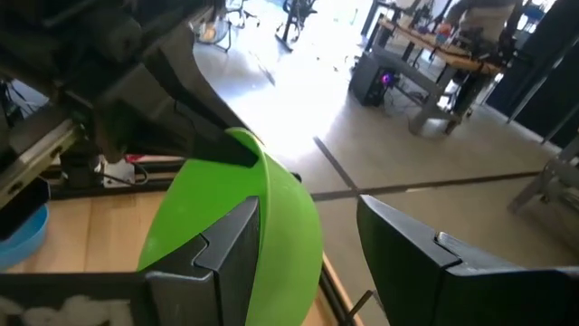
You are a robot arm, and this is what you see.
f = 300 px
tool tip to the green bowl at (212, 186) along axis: 6.9 cm
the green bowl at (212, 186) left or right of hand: left
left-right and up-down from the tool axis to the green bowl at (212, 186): left by 5.7 cm, down by 2.2 cm
